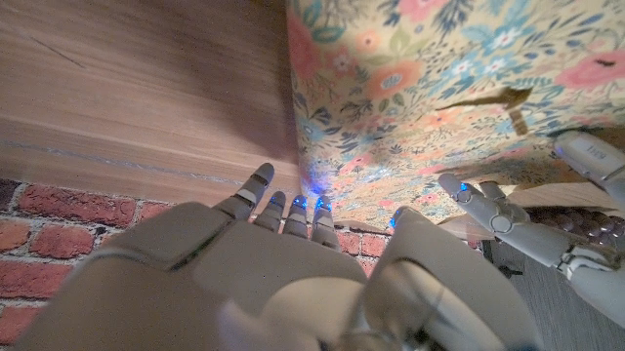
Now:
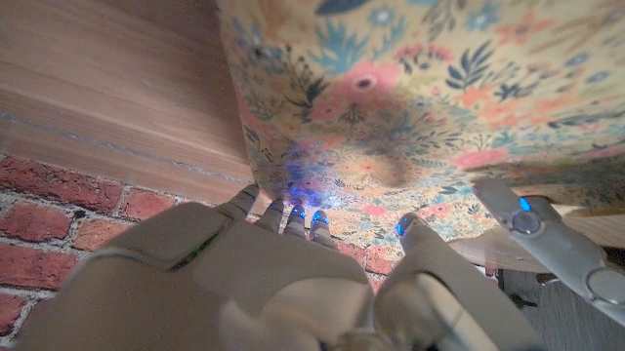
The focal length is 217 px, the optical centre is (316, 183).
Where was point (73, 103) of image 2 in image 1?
[126, 136]
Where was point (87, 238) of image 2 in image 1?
hidden
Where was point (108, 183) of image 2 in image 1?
[123, 200]
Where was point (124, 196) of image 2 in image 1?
[138, 210]
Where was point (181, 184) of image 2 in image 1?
[192, 193]
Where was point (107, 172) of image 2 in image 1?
[125, 189]
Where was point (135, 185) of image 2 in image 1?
[147, 199]
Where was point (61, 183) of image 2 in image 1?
[81, 205]
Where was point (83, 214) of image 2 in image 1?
[104, 230]
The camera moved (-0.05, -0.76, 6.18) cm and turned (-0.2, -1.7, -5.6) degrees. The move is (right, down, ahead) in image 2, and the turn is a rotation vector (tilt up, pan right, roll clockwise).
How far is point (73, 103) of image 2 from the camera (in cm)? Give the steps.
Match in image 1: (126, 136)
Lens distortion: small, but non-square pixels can throw off triangulation
Depth by eye ≈ 15.7 cm
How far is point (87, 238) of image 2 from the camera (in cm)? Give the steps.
Match in image 1: hidden, so can't triangulate
Depth by eye ≈ 41.7 cm
